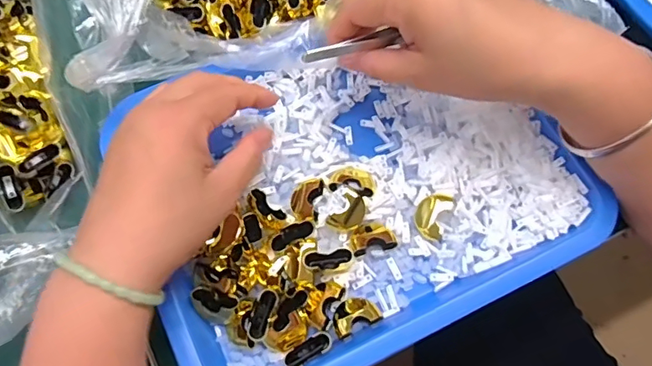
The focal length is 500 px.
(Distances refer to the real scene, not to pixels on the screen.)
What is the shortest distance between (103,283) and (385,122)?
219 mm

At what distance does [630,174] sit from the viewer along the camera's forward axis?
30.4 centimetres

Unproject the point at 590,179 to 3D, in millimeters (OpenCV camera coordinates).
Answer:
(167, -2, 322)

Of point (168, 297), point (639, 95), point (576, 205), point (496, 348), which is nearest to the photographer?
point (639, 95)

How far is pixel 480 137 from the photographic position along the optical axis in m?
0.340

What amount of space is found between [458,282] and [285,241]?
0.370 ft

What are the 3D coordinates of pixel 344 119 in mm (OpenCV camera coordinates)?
(13, -45, 362)

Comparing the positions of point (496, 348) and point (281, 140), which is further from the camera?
point (496, 348)

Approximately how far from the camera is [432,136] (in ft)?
1.135

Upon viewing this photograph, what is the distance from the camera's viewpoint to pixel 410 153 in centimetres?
34.5

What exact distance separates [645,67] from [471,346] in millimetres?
412

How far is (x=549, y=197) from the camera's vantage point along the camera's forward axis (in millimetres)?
327

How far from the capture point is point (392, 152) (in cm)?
35.1

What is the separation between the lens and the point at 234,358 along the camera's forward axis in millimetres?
302

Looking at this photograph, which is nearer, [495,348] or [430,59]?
[430,59]

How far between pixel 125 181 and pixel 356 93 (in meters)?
0.188

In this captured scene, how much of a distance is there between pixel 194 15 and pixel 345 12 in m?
0.133

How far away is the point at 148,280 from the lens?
0.778 ft

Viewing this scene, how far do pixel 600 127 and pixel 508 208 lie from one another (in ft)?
0.258

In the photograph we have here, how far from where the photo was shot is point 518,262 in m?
0.323

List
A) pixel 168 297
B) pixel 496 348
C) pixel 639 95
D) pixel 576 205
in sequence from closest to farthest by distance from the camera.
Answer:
pixel 639 95 → pixel 168 297 → pixel 576 205 → pixel 496 348

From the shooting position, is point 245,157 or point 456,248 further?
point 456,248

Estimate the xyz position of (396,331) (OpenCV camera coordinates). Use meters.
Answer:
(0.044, 0.093, 0.314)
